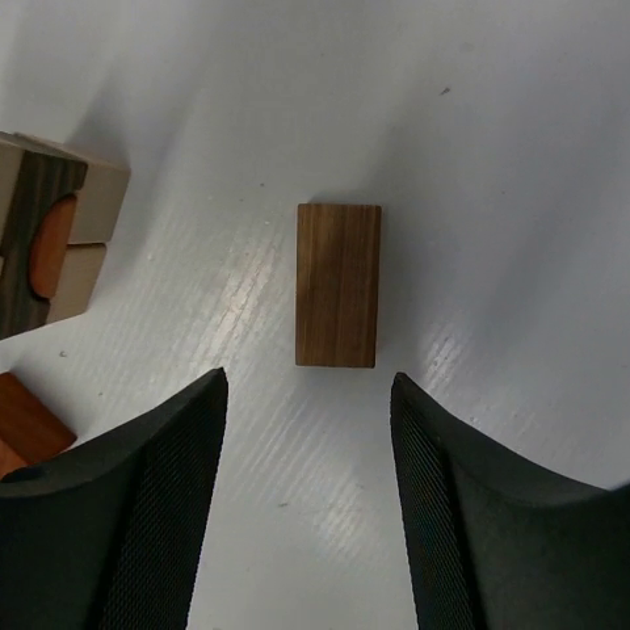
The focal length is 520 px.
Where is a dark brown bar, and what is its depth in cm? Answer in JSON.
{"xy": [337, 284], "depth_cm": 18.6}
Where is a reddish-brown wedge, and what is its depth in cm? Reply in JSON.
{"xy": [7, 423], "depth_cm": 19.6}
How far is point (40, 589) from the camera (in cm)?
6.1
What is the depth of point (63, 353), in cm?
21.7
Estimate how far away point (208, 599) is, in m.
0.23
